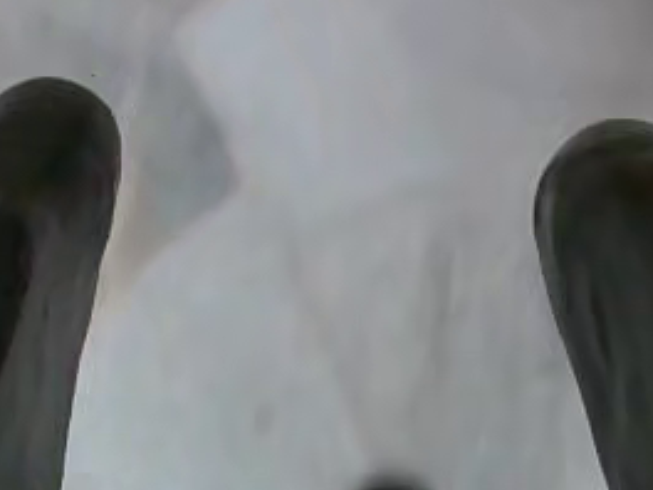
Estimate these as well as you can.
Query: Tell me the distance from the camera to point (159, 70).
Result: Approximately 729mm.
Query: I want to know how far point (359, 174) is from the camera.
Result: Approximately 730mm.
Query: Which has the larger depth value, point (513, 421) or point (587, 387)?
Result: Point (513, 421).
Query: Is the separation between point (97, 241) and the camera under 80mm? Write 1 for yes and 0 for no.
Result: 0
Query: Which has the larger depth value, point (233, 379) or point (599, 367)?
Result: Point (233, 379).
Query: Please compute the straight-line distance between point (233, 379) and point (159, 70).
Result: Approximately 229mm.
